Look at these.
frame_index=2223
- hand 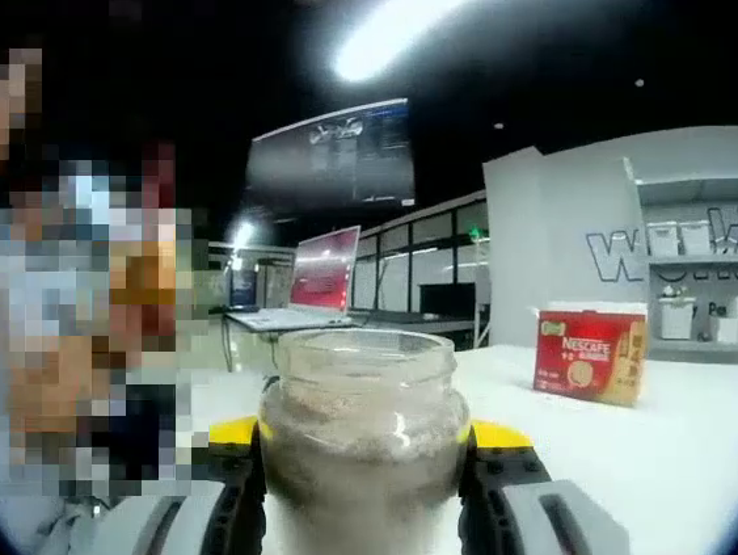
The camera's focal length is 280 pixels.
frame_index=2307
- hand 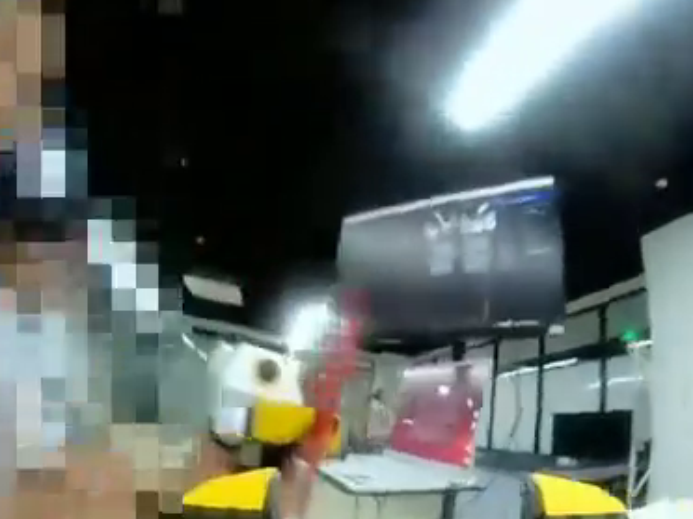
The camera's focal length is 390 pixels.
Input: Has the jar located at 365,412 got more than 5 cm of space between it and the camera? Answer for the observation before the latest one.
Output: Yes.
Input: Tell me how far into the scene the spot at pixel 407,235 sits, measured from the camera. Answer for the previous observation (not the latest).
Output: 463 cm.
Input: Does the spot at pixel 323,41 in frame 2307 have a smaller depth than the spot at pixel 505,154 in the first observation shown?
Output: Yes.
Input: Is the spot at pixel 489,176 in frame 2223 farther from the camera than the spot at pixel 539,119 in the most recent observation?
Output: Yes.
